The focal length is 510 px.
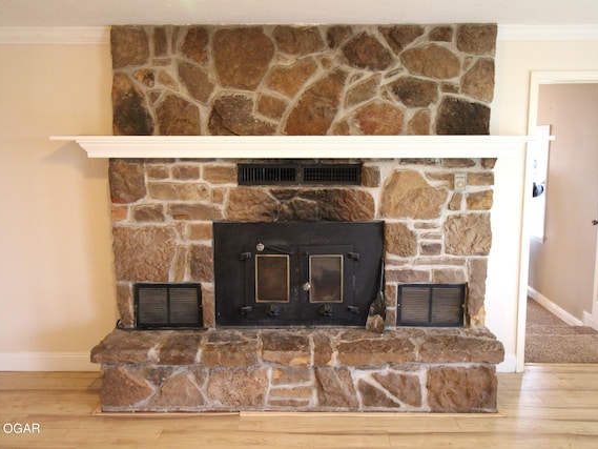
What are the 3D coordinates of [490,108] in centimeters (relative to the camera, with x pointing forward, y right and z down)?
(306, 116, -70)

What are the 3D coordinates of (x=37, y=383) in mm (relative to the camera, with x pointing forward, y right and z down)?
(3235, -1678, 1018)

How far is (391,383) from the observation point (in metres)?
2.87

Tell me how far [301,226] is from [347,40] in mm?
1135

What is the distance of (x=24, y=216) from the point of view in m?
3.27

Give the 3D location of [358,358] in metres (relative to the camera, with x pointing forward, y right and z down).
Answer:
(2.82, 0.33, 0.74)

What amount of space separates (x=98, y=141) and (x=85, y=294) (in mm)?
1085

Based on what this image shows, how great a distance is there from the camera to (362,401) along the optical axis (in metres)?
2.88

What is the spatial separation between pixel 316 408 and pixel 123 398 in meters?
1.11

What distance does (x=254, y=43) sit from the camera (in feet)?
9.73

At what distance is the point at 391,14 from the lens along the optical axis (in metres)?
2.75

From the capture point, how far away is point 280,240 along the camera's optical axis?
3125mm

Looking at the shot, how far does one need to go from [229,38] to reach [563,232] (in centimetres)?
351

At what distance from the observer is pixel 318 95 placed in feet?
9.88

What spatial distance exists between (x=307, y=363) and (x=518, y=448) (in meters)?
1.15

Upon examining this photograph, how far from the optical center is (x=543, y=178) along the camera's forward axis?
520cm

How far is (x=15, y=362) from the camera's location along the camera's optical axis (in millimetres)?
3391

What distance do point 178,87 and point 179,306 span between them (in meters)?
1.34
